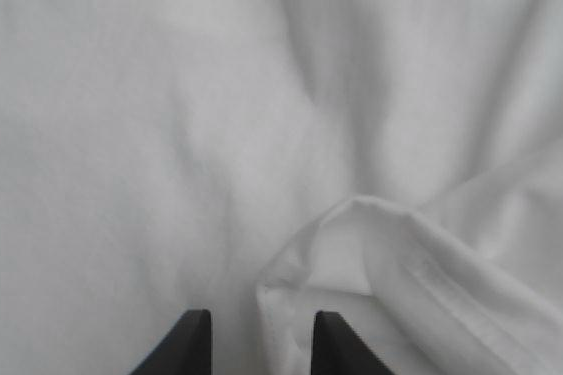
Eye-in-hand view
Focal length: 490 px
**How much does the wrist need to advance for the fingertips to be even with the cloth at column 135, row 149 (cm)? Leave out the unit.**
7.0

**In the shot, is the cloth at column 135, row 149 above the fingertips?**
yes

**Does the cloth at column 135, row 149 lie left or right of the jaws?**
left

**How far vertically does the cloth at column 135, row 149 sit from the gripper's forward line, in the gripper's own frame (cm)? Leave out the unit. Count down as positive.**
-3.3

